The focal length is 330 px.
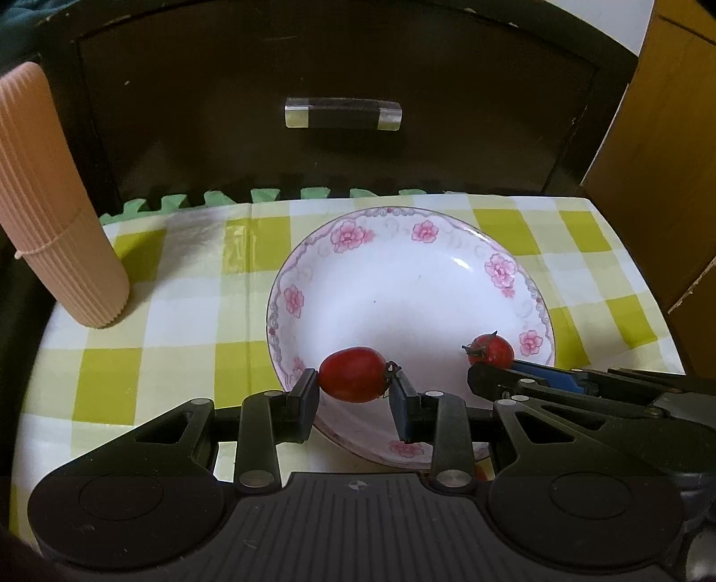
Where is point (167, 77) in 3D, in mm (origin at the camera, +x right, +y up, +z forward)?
(-146, 173, 183)

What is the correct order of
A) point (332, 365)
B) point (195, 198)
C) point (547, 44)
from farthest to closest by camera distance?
point (195, 198)
point (547, 44)
point (332, 365)

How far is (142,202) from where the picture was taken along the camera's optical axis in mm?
267

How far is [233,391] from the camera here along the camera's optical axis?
7.38 inches

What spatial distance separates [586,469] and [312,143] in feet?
0.910

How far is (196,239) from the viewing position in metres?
0.248

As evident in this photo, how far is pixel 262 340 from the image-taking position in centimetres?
20.9

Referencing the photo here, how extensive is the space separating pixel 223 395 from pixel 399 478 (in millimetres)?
154

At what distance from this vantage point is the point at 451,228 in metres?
0.240

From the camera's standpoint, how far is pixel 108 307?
0.609ft

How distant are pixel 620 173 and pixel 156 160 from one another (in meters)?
0.931

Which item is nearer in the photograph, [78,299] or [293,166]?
[78,299]

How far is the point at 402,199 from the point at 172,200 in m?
0.216

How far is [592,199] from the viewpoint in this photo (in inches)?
28.20

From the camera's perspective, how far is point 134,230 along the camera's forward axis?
0.810 feet

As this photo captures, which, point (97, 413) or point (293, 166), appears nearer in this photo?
point (97, 413)

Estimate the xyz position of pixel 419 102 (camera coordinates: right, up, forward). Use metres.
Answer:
(0.050, 0.161, 0.231)

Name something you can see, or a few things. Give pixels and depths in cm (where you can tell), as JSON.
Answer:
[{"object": "ribbed peach-coloured cylinder", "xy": [58, 211]}, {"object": "handle", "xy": [342, 113], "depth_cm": 22.1}, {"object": "white plate", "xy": [452, 278], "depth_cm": 24.0}, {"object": "longer tomato", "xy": [353, 374], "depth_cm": 14.1}]
